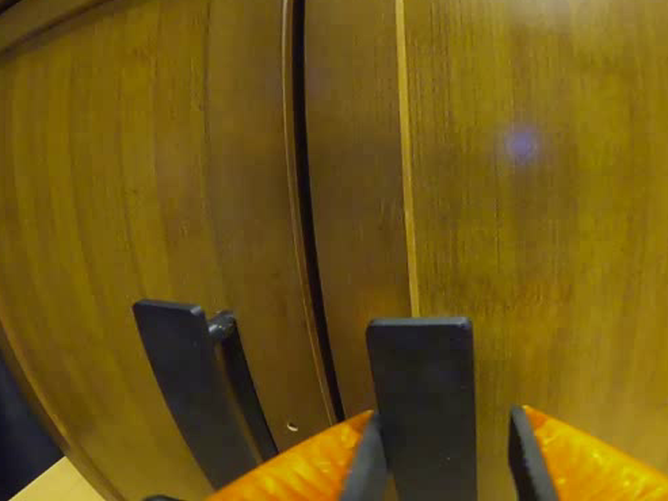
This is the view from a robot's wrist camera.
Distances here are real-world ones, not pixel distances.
(1) Please give distance of the spot at pixel (210, 439) from the spot at pixel (92, 182).
Solution: 12.6 cm.
(2) Any idea how far the spot at pixel (641, 406) is from the spot at pixel (604, 18)?
Solution: 16.8 cm.
(3) Estimate the distance that separates the spot at pixel (561, 159) and the spot at pixel (313, 310).
Solution: 10.1 cm.
(4) The spot at pixel (604, 18) and the spot at pixel (313, 310): which one is nearer to the camera?
Solution: The spot at pixel (604, 18).
(5) Estimate the camera's range to the spot at pixel (641, 406).
Solution: 13.4 cm.
